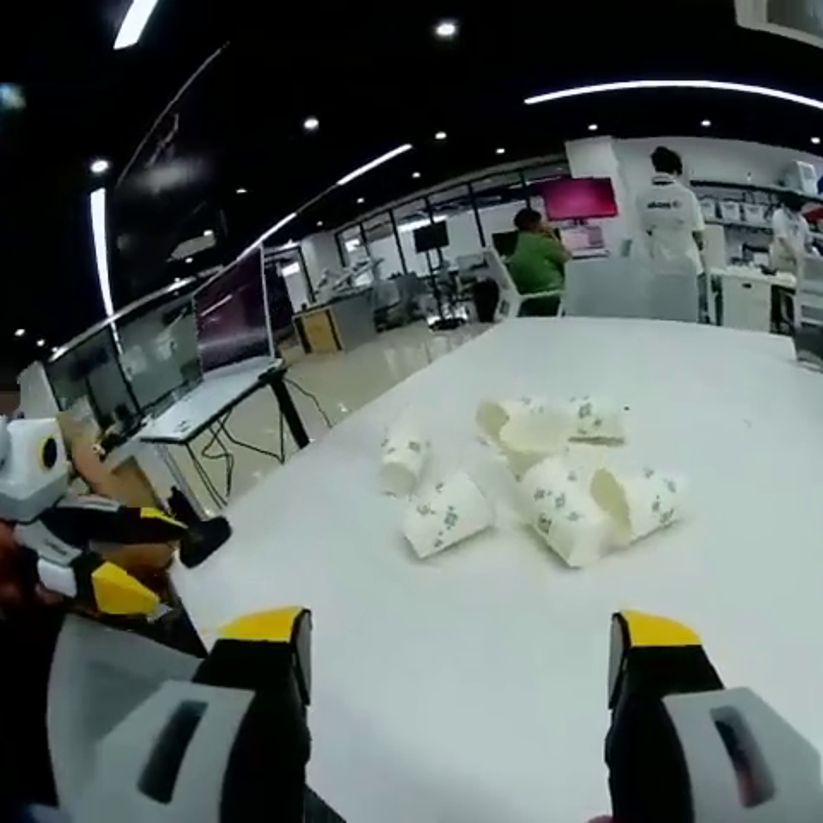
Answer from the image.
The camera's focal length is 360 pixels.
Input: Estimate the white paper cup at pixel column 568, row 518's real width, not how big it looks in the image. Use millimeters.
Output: I'd put it at 60 millimeters.
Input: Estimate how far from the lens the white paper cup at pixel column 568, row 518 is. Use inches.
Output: Looks like 11.3 inches.
